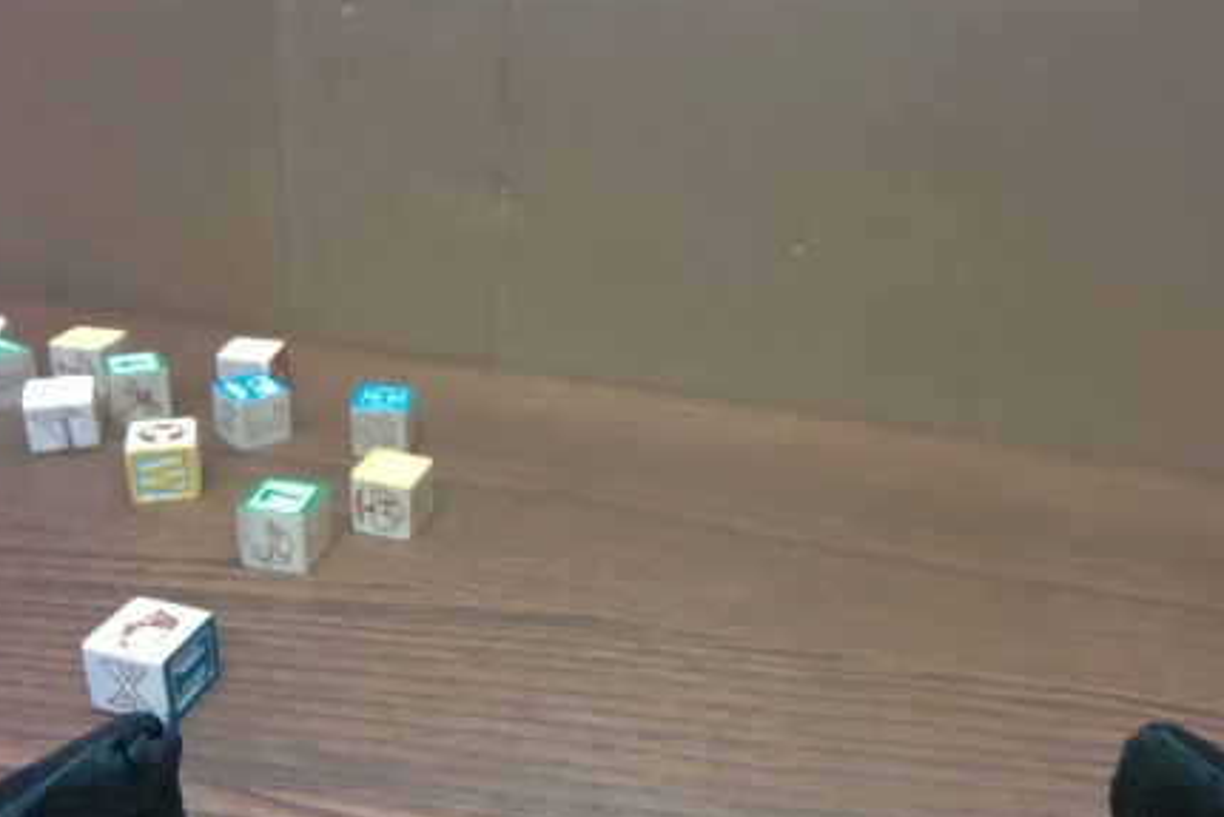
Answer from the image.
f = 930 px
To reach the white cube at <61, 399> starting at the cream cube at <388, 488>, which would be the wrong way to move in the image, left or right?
right
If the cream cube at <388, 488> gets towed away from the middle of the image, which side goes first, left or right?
left
